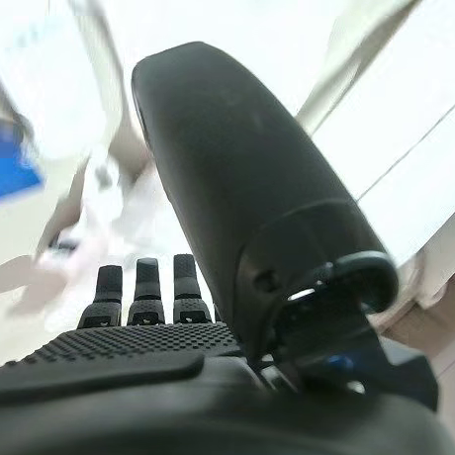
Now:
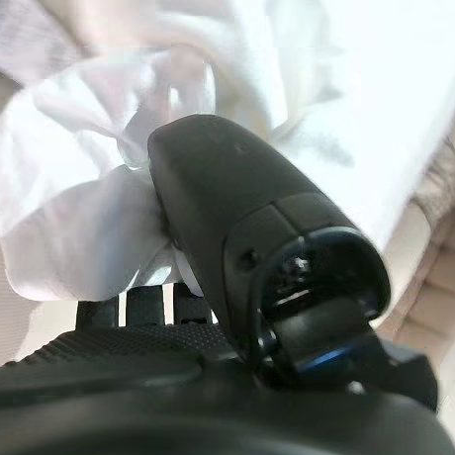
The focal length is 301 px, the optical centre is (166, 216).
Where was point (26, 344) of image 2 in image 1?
out of view
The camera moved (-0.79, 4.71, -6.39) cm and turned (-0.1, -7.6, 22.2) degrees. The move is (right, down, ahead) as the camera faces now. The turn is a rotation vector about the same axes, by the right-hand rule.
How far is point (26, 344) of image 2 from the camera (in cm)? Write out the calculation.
Same point in image 1: out of view, so can't triangulate
Estimated depth: about 34.2 cm
